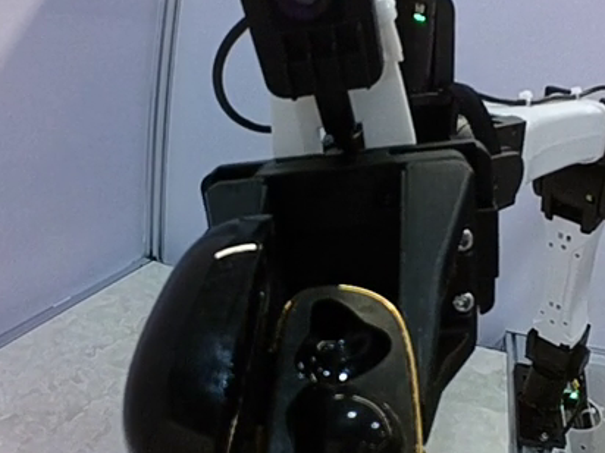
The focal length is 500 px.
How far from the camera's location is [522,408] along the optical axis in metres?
0.632

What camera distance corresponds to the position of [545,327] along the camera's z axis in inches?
22.63

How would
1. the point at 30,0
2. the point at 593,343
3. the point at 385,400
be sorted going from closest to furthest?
1. the point at 385,400
2. the point at 30,0
3. the point at 593,343

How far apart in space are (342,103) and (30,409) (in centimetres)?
58.5

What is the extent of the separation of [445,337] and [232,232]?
0.089 m

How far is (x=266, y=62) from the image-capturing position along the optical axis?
0.445 feet

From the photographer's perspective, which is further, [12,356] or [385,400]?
[12,356]

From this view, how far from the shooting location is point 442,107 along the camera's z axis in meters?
0.243

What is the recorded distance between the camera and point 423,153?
6.01 inches

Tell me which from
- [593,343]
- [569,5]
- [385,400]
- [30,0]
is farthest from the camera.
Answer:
[593,343]

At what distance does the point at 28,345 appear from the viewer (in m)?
0.654

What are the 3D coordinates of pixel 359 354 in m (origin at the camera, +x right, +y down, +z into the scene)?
(0.009, 0.021, 0.079)

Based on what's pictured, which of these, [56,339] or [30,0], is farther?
[56,339]

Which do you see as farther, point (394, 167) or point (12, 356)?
point (12, 356)

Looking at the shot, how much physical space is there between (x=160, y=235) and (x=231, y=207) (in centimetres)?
94.6

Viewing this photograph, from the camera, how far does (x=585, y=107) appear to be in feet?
1.208

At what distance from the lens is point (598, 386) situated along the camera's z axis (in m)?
0.698

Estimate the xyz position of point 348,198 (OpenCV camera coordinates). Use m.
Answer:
(0.014, -0.009, 0.152)

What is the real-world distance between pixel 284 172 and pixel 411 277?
0.195ft

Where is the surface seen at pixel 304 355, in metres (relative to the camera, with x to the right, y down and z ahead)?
(0.000, 0.021, 0.078)

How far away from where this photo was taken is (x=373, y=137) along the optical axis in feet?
0.537

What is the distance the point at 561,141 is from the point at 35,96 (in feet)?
2.236

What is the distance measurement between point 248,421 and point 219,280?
0.021 metres
